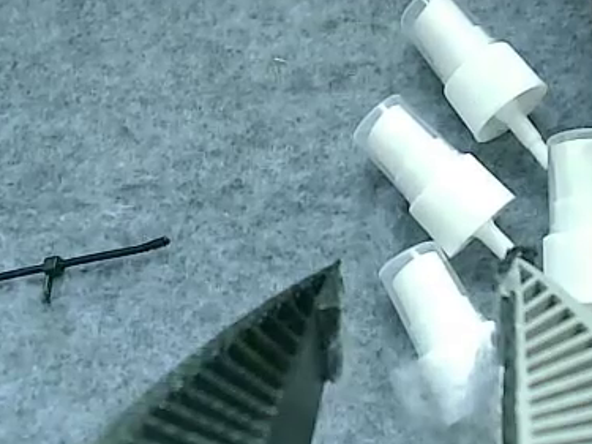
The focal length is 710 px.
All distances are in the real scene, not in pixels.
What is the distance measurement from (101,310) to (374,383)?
79 millimetres

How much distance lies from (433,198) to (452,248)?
0.52 inches

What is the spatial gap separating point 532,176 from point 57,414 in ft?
0.47

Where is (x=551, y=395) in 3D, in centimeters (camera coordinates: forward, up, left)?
(9.4, -2.3, -3.4)

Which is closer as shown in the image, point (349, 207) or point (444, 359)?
point (444, 359)

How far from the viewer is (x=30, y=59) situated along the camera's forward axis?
0.23 meters

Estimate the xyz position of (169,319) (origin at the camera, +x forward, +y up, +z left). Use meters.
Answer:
(0.200, -0.027, 0.034)

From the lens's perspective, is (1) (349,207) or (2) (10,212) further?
(2) (10,212)

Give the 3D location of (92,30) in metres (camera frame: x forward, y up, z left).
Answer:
(0.231, 0.061, 0.064)

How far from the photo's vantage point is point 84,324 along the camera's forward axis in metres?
0.21

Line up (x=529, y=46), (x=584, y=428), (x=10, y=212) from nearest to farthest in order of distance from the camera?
(x=584, y=428), (x=529, y=46), (x=10, y=212)

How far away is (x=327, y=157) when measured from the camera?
202mm

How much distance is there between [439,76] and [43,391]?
0.14 m

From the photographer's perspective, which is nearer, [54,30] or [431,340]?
[431,340]

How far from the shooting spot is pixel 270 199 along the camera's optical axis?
20.3 cm

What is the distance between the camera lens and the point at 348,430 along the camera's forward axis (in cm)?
18.2

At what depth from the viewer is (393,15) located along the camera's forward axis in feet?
0.69

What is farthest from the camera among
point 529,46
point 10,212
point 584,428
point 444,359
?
point 10,212

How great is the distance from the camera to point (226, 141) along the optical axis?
21.1 cm

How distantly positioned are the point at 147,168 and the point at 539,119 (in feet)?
0.37

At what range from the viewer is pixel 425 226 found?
0.586 feet

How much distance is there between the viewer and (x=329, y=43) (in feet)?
0.69

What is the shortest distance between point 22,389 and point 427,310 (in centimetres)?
11.4
